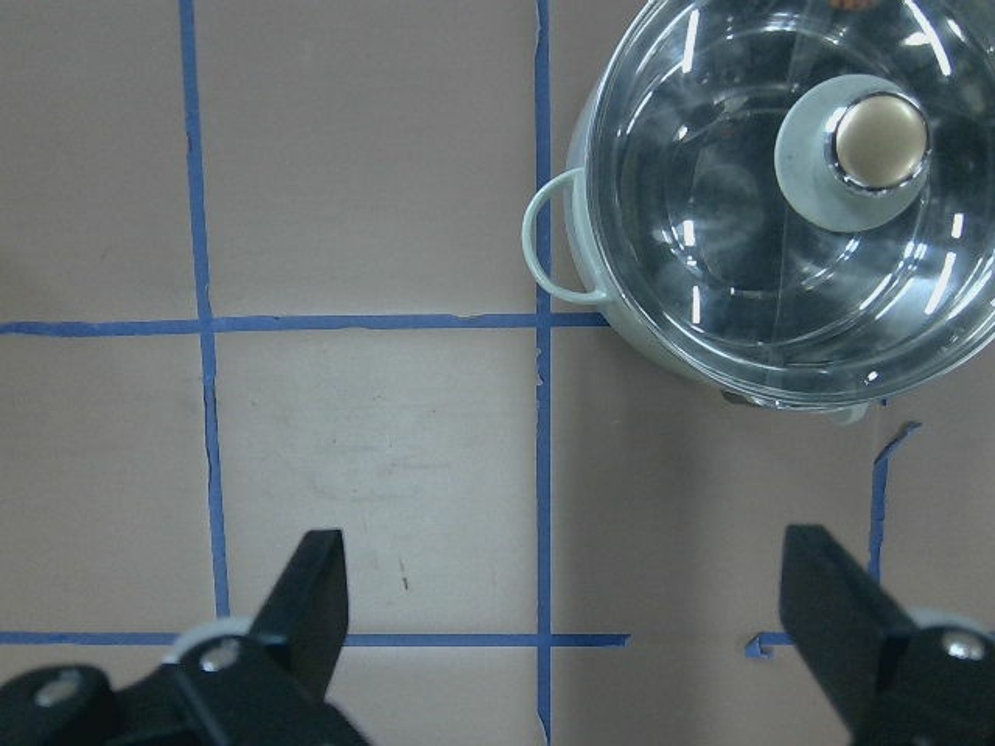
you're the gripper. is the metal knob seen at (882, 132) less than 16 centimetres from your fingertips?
nope
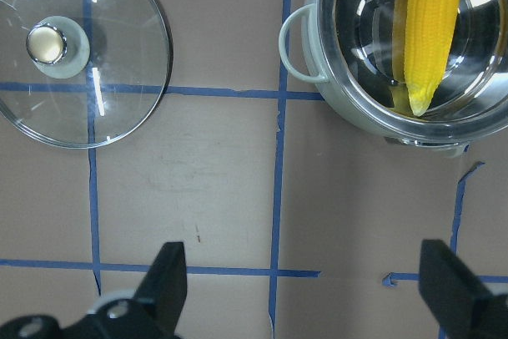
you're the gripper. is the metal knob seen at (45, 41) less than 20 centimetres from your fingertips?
nope
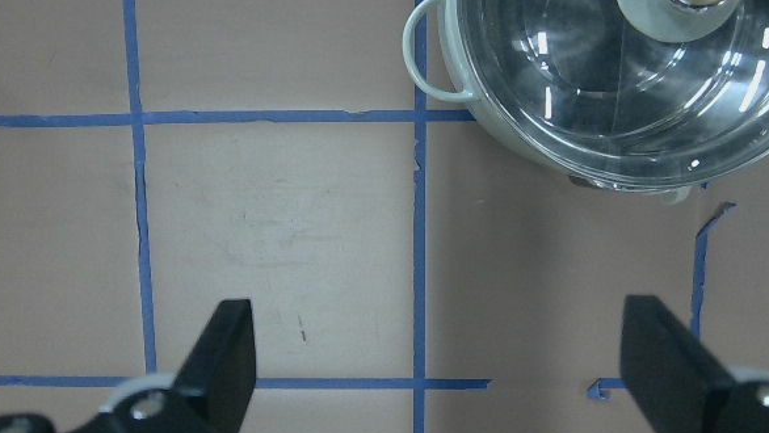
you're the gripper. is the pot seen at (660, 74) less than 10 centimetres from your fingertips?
nope
